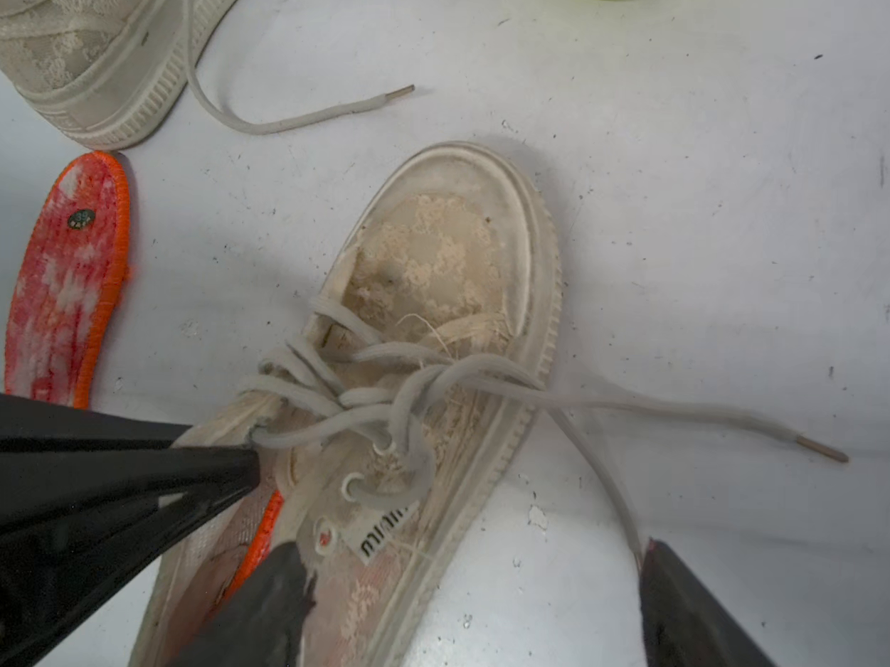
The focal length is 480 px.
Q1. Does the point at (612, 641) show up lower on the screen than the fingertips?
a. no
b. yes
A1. b

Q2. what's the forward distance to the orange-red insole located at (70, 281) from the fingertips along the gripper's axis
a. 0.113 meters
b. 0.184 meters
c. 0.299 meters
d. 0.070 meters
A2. b

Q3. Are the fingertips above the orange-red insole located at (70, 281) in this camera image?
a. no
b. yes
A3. a

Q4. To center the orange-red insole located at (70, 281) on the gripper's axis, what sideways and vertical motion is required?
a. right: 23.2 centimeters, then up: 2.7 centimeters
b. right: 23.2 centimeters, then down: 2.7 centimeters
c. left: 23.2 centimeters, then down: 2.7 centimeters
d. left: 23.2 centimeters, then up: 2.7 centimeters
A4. c

